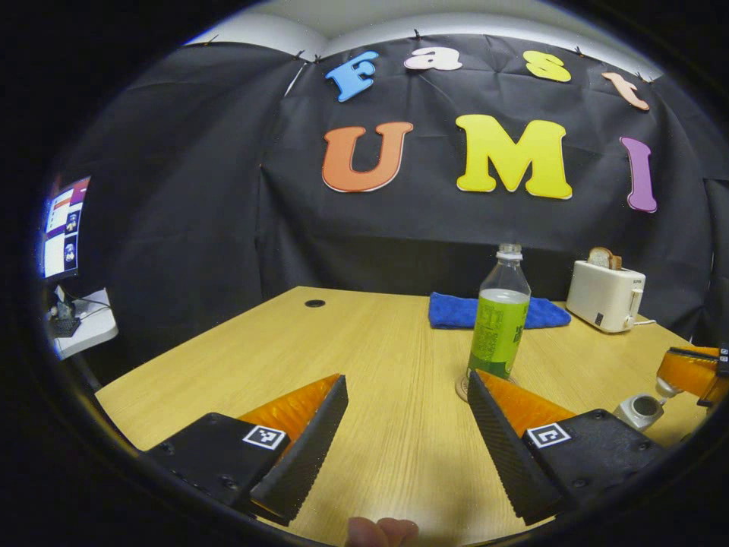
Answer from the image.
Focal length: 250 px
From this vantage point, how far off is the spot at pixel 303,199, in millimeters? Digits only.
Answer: 708
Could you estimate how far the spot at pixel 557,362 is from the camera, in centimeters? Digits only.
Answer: 25.9
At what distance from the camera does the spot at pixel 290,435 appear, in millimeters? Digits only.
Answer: 79
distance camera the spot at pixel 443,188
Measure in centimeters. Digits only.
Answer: 56.0
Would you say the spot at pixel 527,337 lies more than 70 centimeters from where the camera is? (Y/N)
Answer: N
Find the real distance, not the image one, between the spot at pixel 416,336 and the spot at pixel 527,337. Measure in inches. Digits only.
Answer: 8.2
